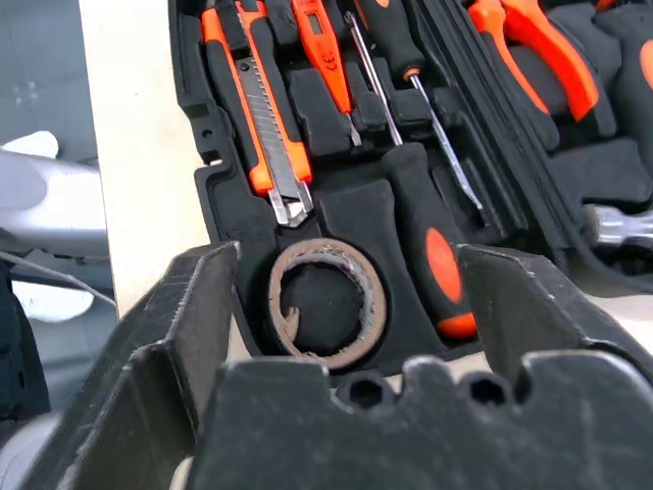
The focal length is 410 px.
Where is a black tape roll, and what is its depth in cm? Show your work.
Location: (328, 302)
Edge pixels: (268, 303), (386, 303)
Size in pixels = 386 - 268 = 118 px
Real size ≈ 4.8 cm
Distance = focal length * real size / size in pixels = 410 * 4.8 / 118 = 16.7 cm
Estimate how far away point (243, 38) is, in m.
0.220
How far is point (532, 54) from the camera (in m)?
0.229
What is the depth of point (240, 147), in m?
0.197
